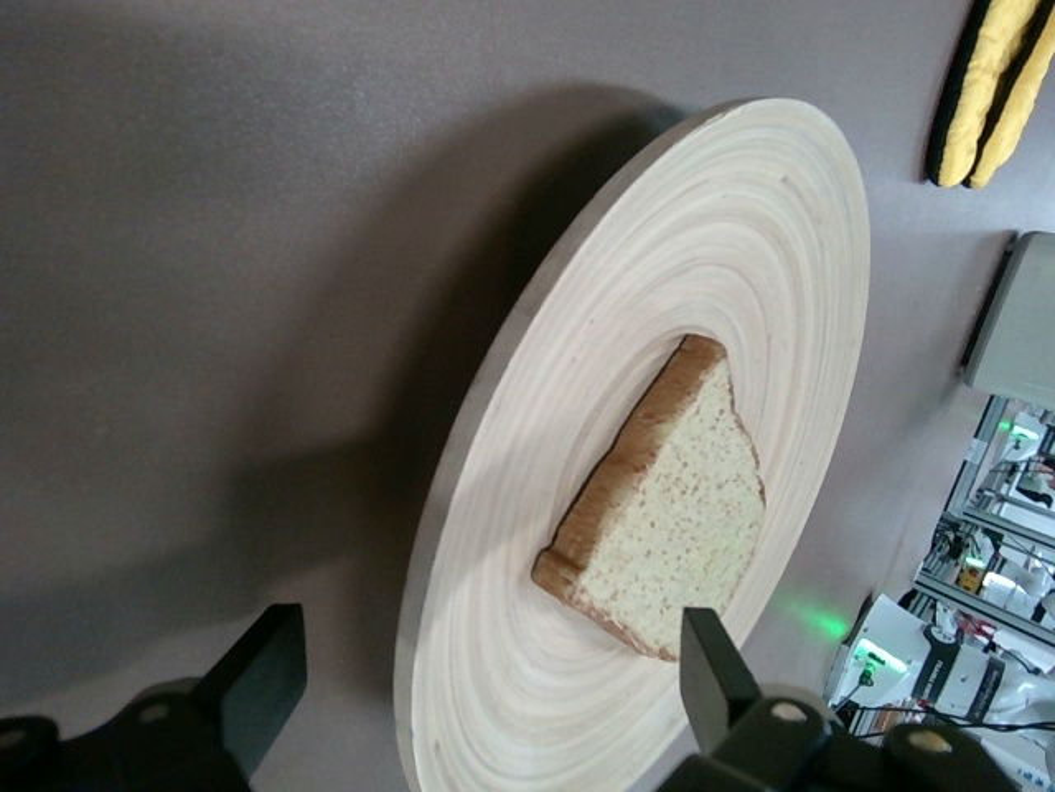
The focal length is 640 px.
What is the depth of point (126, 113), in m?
0.115
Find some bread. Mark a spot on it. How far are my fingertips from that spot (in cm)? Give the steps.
Where the fingertips would meet: pixel (492, 644), depth ≈ 16.4 cm
Bread: pixel (656, 537), depth ≈ 26.4 cm
Forward = object depth − fingertip depth = 26.4 − 16.4 = 10.0 cm
Right of the fingertips ≈ 6.2 cm
Down from the fingertips ≈ -0.7 cm
Distance = √(forward² + right² + down²) = √(10.0² + 6.2² + (-0.7)²) = 11.8 cm
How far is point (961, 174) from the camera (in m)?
0.506
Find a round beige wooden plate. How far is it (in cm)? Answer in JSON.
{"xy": [727, 235], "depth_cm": 24.2}
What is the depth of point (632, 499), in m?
0.241
